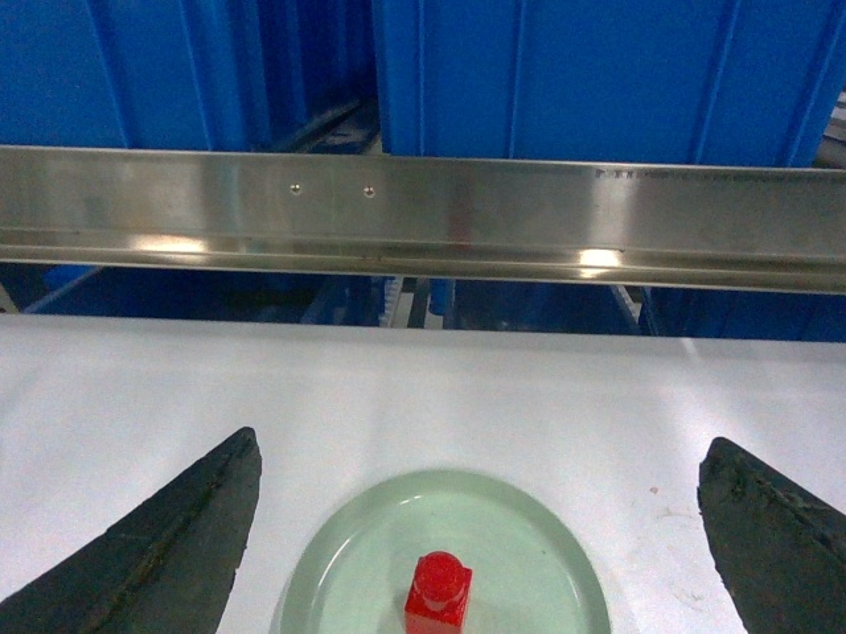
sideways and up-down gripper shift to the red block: Left by 9 mm / down by 183 mm.
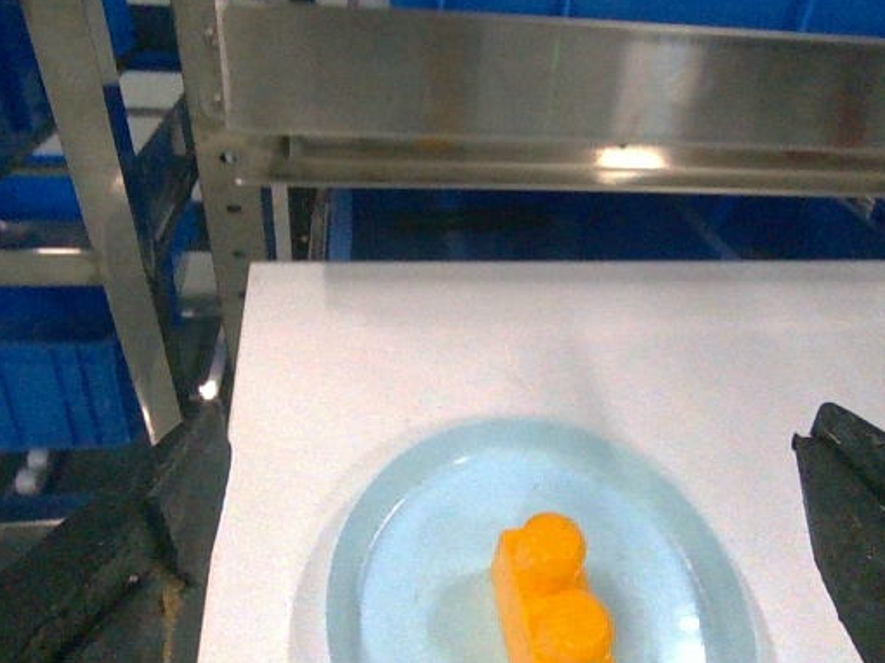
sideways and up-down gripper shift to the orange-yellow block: Right by 31 mm / down by 160 mm.
